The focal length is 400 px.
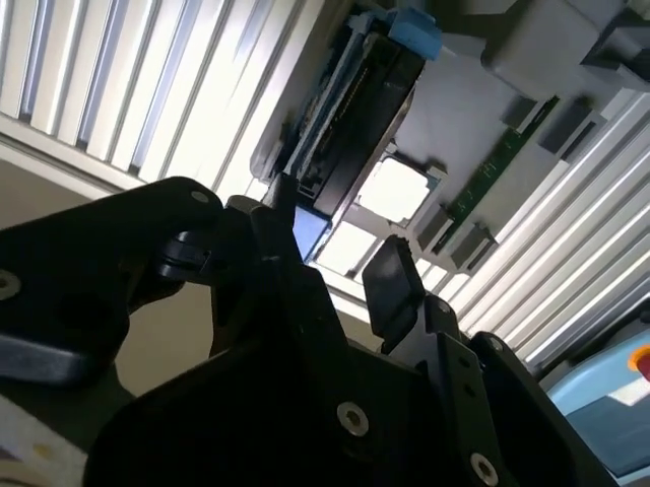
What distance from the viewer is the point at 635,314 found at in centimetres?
39.2

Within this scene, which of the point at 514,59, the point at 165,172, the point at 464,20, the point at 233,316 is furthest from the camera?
the point at 165,172

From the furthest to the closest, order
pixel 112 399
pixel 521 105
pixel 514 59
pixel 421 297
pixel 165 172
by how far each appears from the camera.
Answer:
pixel 165 172 → pixel 521 105 → pixel 514 59 → pixel 421 297 → pixel 112 399

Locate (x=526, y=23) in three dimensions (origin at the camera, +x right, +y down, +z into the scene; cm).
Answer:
(6.9, -7.7, 13.7)

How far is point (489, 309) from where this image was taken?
387mm

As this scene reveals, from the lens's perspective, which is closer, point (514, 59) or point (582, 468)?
point (582, 468)

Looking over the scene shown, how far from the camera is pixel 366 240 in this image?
345 millimetres

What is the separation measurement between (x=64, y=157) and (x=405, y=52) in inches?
11.28

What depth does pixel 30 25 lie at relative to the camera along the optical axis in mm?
259

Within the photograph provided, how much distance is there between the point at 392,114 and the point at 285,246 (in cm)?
7.0

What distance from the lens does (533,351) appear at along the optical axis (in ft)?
1.366

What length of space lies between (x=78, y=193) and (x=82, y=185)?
0.010 m

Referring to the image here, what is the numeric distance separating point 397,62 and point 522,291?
311mm

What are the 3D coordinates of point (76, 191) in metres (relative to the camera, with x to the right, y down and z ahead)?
(-0.200, -0.045, 0.319)

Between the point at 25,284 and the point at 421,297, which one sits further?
the point at 421,297

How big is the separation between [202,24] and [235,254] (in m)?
0.225

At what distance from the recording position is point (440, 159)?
30.0 centimetres

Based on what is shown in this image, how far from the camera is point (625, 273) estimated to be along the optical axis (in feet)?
1.204

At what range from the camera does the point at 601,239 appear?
1.143 ft

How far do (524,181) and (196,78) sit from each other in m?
0.256

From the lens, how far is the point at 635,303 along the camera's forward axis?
1.266ft

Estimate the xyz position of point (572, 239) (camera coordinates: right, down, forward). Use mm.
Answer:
(216, -6, 348)
